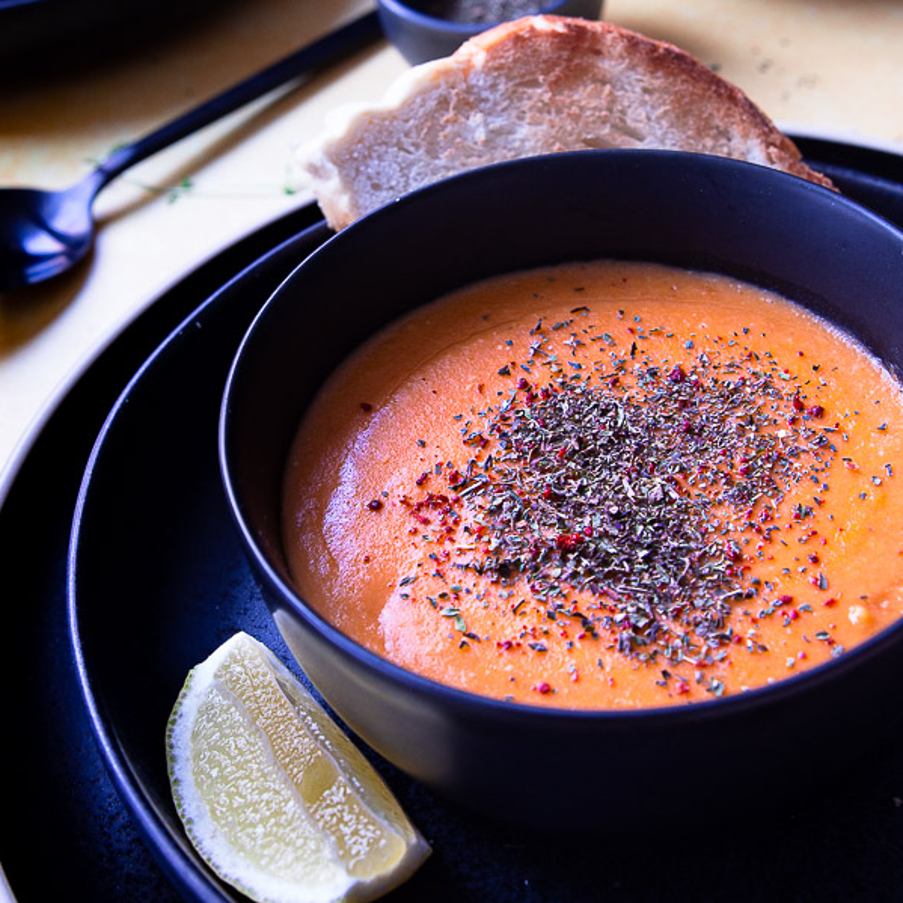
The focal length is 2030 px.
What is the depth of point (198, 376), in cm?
42.9
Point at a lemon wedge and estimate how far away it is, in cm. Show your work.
Pixel: (281, 790)
Endpoints: (189, 676), (368, 899)
Size in pixels = √((368 − 189)² + (899 − 676)²) = 286 px
Real size ≈ 5.2 cm
Distance from the camera = focal length × real size / size in pixels = 2030 × 5.2 / 286 = 36.9 cm
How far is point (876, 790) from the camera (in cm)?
36.4
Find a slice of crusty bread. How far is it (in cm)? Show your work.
Pixel: (532, 112)
Endpoints: (299, 153), (737, 91)
Size in pixels = √((737 − 299)² + (153 − 91)²) = 442 px
Real size ≈ 9.7 cm
Distance from the camera = focal length × real size / size in pixels = 2030 × 9.7 / 442 = 44.5 cm
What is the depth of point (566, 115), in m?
0.444
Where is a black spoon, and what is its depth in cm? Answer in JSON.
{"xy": [62, 214], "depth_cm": 52.0}
